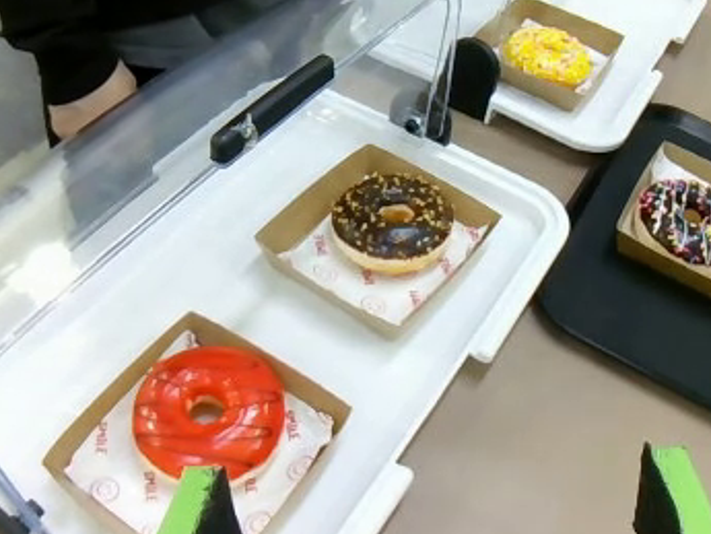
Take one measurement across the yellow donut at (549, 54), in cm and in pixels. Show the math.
Physical size ≈ 9.3 cm
Edge pixels: (505, 42), (592, 66)
Size in pixels = sqrt((592 - 505)^2 + (66 - 42)^2) = 90 px
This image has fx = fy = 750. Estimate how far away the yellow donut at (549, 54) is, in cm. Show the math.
Depth = focal length * physical size / size in pixels = 750 * 9.3 / 90 = 77.5 cm
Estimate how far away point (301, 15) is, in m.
0.46
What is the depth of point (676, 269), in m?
0.57
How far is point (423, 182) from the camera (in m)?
0.59
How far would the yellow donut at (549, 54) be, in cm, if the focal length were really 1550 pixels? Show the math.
Depth = focal length * physical size / size in pixels = 1550 * 9.3 / 90 = 160.2 cm
